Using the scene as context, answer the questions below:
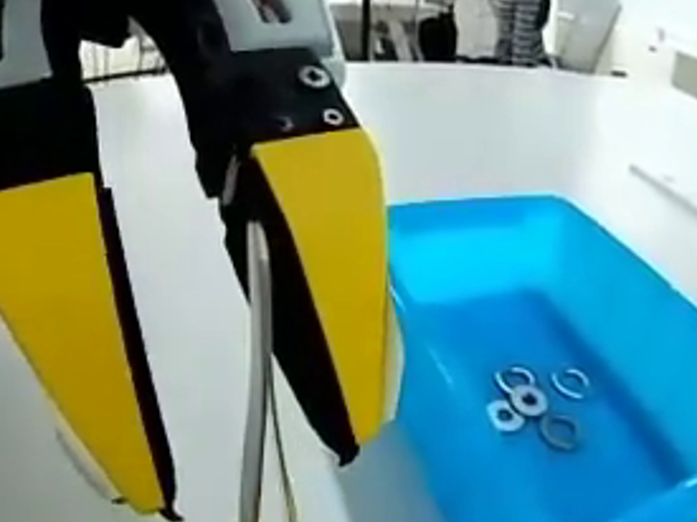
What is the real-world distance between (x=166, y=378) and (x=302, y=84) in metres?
0.16

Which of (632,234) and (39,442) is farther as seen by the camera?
(632,234)

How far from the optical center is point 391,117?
54.2 cm

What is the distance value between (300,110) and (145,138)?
0.44m

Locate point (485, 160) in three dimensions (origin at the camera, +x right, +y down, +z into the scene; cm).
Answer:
(11.8, -8.6, 44.4)

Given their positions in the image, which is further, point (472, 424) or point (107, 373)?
point (472, 424)

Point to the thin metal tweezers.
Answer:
(254, 358)

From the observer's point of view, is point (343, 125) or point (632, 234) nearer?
point (343, 125)

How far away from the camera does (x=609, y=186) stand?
1.394 ft

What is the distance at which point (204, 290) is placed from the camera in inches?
10.38

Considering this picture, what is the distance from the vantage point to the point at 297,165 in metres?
0.08

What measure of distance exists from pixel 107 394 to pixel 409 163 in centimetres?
38.7

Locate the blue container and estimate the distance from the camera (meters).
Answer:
(680, 457), 0.173 meters

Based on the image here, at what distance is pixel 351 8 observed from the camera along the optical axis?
83.64 inches

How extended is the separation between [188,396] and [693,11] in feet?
18.93

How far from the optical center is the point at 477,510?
0.443 ft

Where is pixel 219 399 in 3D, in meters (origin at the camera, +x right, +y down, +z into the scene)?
(-0.050, 0.054, 0.201)

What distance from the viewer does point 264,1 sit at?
99 mm

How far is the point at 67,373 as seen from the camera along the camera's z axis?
0.203ft
